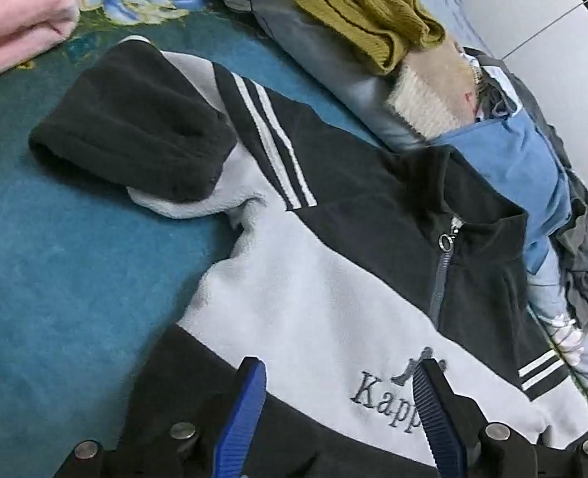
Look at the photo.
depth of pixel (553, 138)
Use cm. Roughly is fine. 49
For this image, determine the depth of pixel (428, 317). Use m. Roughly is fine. 0.28
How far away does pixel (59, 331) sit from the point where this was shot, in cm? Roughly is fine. 16
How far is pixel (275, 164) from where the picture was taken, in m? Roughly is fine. 0.28
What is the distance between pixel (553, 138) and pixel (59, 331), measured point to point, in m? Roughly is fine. 0.75
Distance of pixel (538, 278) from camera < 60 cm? yes
